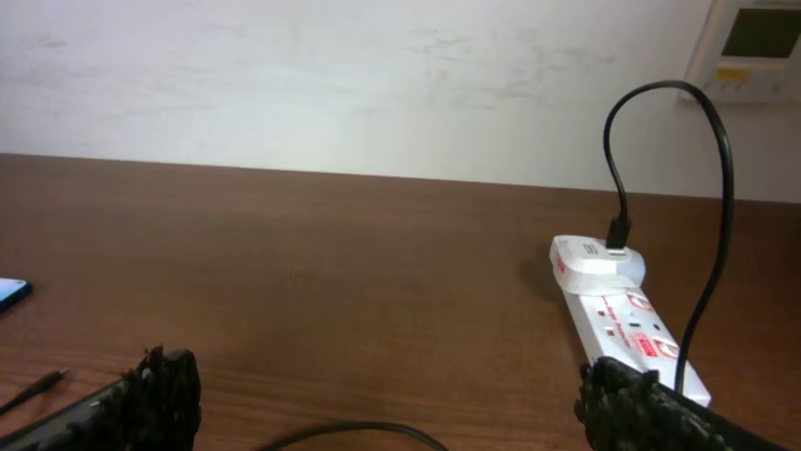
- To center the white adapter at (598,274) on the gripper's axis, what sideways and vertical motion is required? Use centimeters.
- 16.7 cm right; 10.8 cm down
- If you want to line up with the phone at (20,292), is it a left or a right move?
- Left
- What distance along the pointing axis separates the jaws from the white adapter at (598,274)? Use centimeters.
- 21.9 cm
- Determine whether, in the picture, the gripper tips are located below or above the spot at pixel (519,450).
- Above
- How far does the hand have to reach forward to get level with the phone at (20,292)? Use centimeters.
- 22.8 cm
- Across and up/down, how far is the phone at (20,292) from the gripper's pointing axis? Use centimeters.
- 33.9 cm left; 13.4 cm down
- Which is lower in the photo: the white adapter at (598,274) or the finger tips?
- The finger tips
